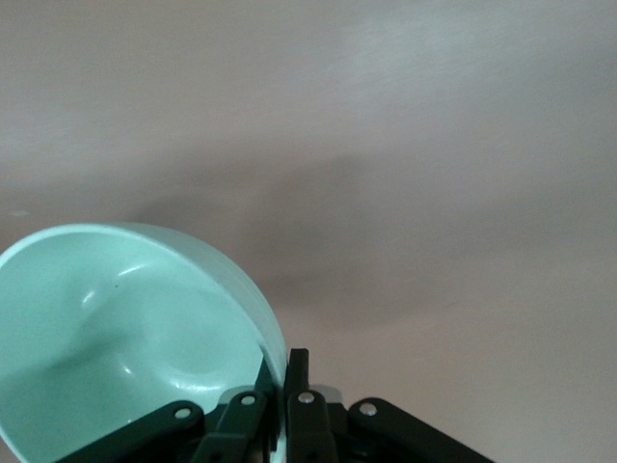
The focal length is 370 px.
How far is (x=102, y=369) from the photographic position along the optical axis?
180mm

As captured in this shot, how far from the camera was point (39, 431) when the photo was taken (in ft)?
0.503

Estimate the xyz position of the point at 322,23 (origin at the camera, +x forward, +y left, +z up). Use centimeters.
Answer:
(23.3, -0.7, 13.1)

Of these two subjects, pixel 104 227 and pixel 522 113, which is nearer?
pixel 104 227

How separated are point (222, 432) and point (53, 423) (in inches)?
4.37

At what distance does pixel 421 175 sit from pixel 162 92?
184 millimetres

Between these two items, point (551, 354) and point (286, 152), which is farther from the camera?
point (551, 354)

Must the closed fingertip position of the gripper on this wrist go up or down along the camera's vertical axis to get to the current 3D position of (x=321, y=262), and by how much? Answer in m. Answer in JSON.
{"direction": "up", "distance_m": 0.037}

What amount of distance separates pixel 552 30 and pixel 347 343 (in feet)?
0.851

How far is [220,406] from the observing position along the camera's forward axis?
123 mm

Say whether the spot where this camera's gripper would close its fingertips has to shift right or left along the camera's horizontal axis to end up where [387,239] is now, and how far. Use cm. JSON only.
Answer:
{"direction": "right", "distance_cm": 6.7}

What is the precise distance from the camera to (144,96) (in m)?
0.246

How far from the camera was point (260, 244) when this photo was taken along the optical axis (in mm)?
278

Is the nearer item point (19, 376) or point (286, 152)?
point (19, 376)

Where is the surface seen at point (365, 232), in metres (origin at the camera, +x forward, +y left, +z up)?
(0.274, -0.040, 0.000)

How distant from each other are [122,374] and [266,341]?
10.0cm

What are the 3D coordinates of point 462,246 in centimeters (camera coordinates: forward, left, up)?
(27.6, -11.2, -1.0)

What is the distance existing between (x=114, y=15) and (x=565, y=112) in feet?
0.984

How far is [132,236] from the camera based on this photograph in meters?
0.127

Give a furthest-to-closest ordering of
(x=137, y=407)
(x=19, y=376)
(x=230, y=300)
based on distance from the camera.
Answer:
1. (x=137, y=407)
2. (x=19, y=376)
3. (x=230, y=300)

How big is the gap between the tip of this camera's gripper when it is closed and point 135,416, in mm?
81

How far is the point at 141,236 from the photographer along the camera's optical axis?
0.126 m

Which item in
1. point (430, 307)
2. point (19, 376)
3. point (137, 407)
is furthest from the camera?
point (430, 307)

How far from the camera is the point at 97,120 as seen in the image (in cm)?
25.1

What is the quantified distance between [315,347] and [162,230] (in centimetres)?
19.2

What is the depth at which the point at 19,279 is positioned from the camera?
14.6 cm

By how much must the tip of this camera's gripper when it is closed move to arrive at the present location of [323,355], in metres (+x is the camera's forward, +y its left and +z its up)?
(0.142, -0.021, -0.041)
